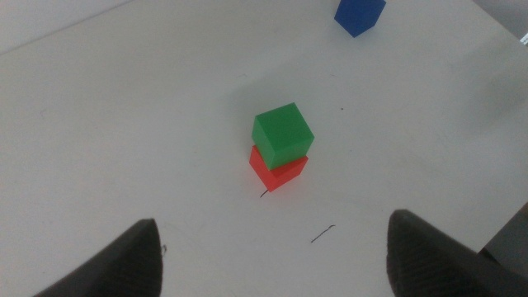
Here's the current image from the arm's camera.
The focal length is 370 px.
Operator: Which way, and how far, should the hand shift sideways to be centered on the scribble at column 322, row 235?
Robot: Something like 68 millimetres right.
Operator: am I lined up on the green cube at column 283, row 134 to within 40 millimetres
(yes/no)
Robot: No.
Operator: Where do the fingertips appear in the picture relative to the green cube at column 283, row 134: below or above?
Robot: In the picture, the fingertips are below the green cube at column 283, row 134.
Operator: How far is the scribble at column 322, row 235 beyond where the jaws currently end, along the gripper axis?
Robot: Approximately 286 millimetres.
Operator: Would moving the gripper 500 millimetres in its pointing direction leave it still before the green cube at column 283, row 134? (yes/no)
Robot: No.
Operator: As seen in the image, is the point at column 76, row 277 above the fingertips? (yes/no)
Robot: No.
